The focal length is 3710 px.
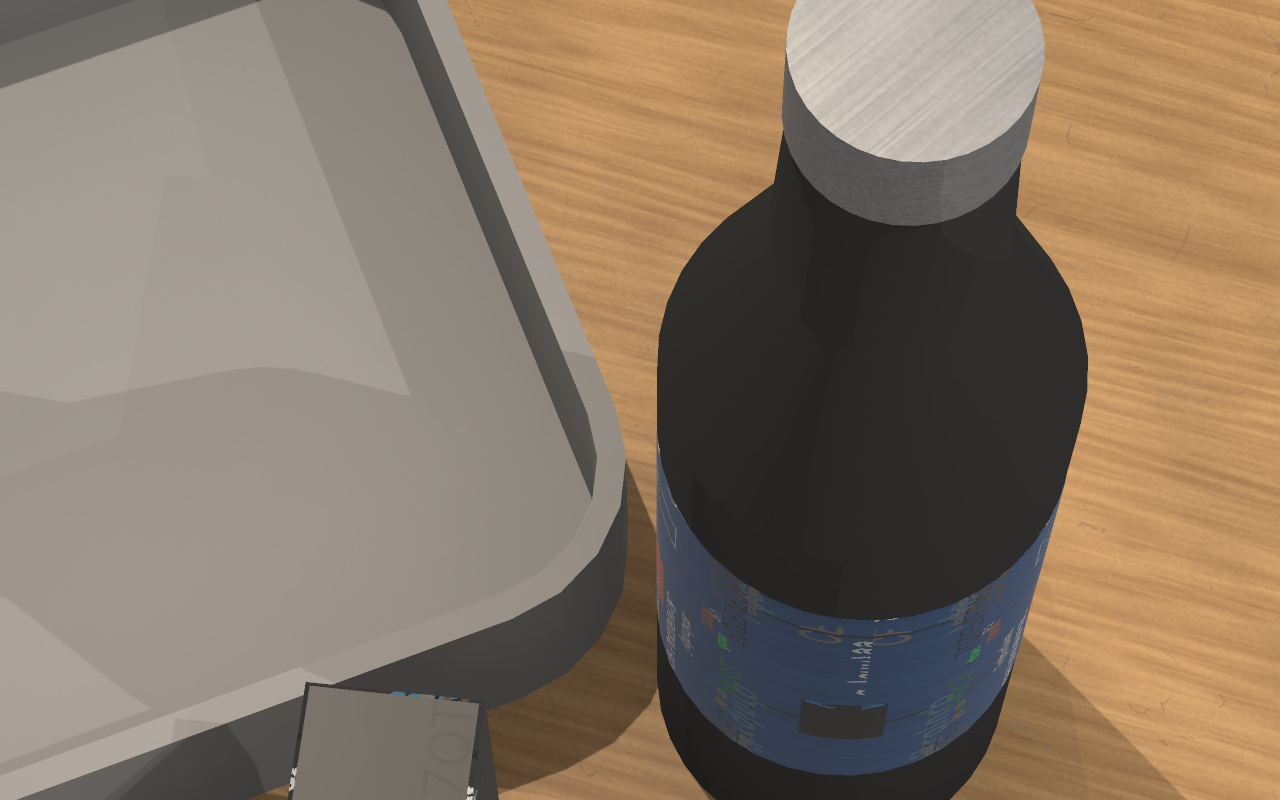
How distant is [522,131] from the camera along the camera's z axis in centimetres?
68.4

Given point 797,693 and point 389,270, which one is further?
point 389,270

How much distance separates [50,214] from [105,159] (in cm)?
1.5

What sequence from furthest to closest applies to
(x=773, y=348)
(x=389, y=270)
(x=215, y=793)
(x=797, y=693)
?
(x=389, y=270), (x=215, y=793), (x=797, y=693), (x=773, y=348)

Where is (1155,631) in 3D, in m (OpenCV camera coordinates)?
(0.090, 0.040, 0.646)

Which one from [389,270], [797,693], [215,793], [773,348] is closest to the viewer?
[773,348]

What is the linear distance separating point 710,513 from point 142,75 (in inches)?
8.37

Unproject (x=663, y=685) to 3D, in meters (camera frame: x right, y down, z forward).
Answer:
(0.004, 0.048, 0.624)

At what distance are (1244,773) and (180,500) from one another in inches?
7.52

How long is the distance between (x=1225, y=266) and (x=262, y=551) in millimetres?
181

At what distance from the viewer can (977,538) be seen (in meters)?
0.505

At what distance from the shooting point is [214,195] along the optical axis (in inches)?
26.62

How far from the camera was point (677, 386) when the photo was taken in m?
0.508

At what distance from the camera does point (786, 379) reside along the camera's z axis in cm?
48.4

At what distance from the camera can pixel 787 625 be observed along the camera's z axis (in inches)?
21.03

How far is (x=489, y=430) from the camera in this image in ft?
2.159

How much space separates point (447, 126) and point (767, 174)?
6.0cm

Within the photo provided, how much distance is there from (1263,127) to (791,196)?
25.1 centimetres

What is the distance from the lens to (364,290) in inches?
26.32

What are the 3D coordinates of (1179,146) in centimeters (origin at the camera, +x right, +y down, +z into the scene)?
(9.9, -4.7, 68.2)

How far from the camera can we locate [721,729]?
0.597 m

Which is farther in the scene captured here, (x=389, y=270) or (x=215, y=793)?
(x=389, y=270)
